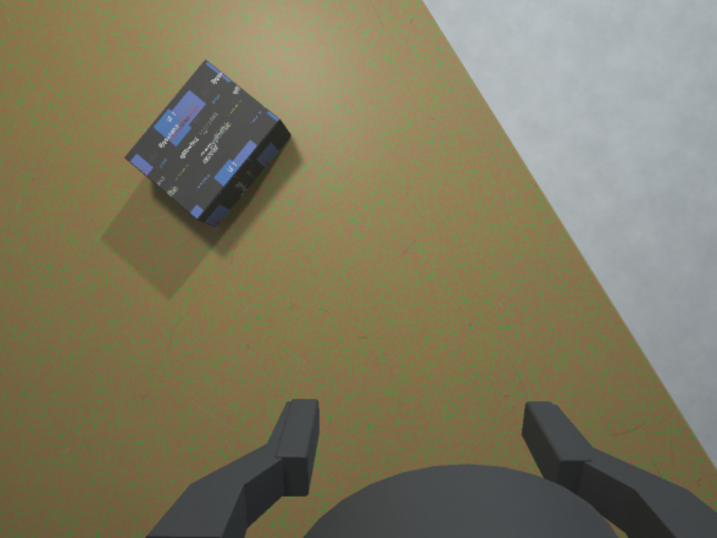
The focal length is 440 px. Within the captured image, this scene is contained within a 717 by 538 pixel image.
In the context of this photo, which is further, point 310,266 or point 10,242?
point 10,242

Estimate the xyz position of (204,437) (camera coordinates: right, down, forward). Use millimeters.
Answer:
(-106, 116, 307)

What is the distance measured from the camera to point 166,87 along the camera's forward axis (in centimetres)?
32.5

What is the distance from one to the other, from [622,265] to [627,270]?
1.4cm

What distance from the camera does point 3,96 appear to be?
33.8 cm

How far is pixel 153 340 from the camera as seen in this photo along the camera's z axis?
314mm

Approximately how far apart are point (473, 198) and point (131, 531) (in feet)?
1.076

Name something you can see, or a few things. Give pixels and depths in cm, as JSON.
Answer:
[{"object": "box", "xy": [209, 144], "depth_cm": 28.8}]

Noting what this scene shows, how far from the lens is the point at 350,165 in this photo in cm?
30.8

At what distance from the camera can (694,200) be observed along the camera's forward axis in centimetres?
89.8

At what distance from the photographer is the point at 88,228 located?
1.064 feet

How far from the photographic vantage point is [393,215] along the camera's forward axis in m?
0.303

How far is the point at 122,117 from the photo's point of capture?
1.073 ft

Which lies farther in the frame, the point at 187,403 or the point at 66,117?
the point at 66,117

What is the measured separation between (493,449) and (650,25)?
1.055 meters

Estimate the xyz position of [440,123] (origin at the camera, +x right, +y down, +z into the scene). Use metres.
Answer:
(0.057, -0.100, 0.303)

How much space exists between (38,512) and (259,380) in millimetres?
183
